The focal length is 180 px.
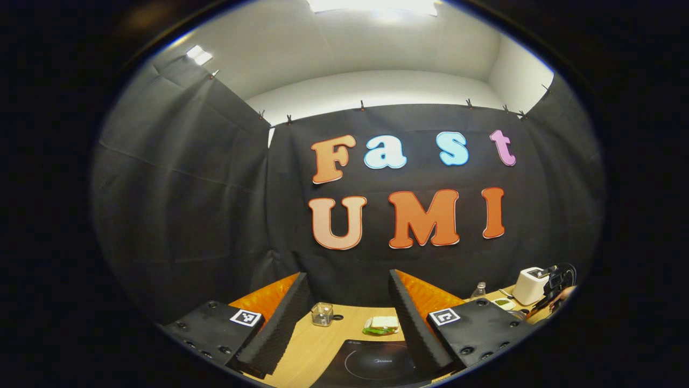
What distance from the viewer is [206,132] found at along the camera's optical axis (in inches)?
19.70

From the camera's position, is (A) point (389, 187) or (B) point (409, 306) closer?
(B) point (409, 306)

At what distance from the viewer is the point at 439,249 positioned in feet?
2.17

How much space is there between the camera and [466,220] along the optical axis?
0.64 m

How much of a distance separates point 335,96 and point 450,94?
1.25 m

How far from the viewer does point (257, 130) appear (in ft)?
2.77

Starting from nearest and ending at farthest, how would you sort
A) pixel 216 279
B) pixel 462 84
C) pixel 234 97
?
pixel 216 279, pixel 234 97, pixel 462 84

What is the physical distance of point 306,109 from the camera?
5.163 ft

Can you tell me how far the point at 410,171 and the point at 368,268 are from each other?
544 millimetres

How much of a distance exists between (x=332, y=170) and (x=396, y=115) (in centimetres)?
46.4

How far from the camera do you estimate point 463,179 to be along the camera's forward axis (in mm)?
657

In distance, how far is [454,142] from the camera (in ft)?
2.21

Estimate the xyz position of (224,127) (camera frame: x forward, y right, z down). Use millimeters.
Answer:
(598, -567, -353)

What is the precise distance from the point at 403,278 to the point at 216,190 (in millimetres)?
733

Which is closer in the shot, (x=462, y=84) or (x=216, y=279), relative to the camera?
(x=216, y=279)

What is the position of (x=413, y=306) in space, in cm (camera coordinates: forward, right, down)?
(8.0, 4.2, 7.9)

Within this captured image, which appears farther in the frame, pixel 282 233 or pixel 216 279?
pixel 282 233

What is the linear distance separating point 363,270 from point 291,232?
42.9 centimetres

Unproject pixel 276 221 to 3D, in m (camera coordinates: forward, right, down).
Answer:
(0.846, -0.364, 0.158)

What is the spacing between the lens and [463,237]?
63.4 centimetres

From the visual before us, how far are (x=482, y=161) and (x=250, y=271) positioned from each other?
1.27 meters

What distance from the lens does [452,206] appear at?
662mm

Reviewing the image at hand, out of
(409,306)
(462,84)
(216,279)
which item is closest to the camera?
(409,306)
